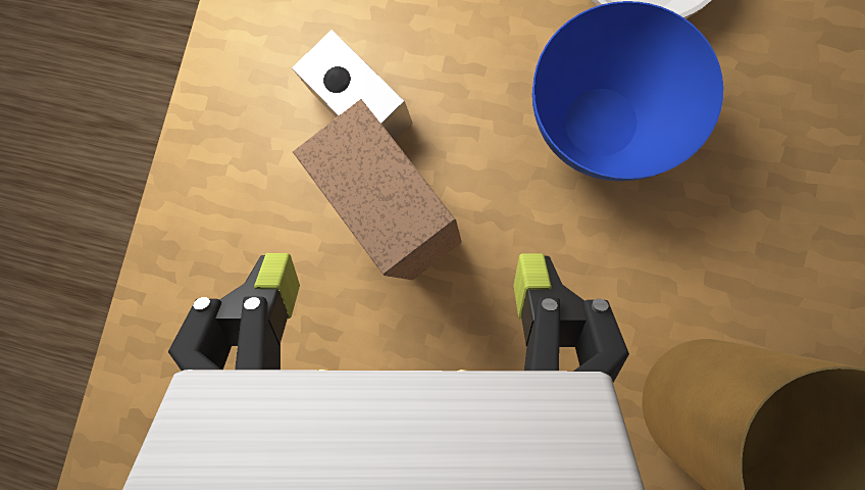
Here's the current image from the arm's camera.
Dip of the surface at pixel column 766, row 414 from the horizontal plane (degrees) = 0
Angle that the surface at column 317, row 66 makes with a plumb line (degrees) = 90
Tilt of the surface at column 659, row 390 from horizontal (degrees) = 90
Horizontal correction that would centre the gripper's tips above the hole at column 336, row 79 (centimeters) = 16.3
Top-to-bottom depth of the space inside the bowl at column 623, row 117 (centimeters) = 6.0
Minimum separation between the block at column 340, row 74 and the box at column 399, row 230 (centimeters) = 1.0
